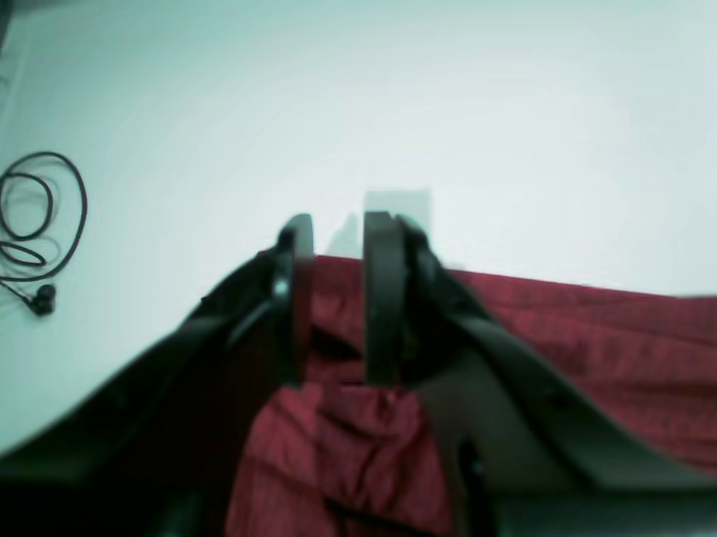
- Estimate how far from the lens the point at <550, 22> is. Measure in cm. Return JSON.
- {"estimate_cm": 23.8}
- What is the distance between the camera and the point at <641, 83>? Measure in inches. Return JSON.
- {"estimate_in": 8.5}
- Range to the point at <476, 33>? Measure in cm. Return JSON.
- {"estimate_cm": 25.0}
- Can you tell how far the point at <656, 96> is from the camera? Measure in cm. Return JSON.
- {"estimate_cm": 21.4}
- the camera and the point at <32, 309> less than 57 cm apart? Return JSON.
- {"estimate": true}
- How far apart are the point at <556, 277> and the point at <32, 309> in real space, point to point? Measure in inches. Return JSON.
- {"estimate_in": 14.6}
